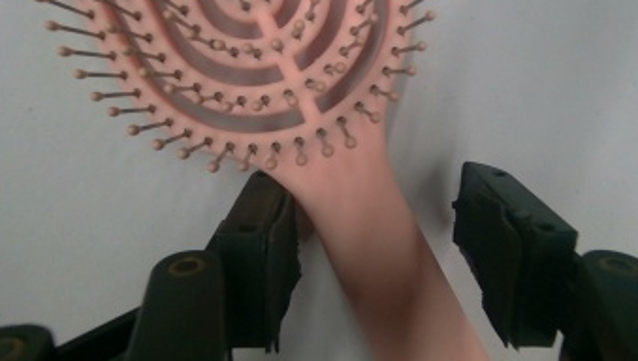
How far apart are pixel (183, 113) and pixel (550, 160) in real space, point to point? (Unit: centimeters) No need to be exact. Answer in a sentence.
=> The direct distance between pixel (183, 113) and pixel (550, 160) works out to 10 cm.
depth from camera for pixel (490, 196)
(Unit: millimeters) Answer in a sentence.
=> Along the camera's viewing axis, pixel (490, 196) is 78 mm out.
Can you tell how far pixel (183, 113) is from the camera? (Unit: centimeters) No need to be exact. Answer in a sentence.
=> The estimated depth of pixel (183, 113) from the camera is 8 cm.
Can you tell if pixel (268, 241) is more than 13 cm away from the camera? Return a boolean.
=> False
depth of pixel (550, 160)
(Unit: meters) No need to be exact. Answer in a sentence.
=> Seen from the camera, pixel (550, 160) lies at a depth of 0.11 m.
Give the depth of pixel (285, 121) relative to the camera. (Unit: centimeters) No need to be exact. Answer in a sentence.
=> From where the picture was taken, pixel (285, 121) is about 8 cm away.
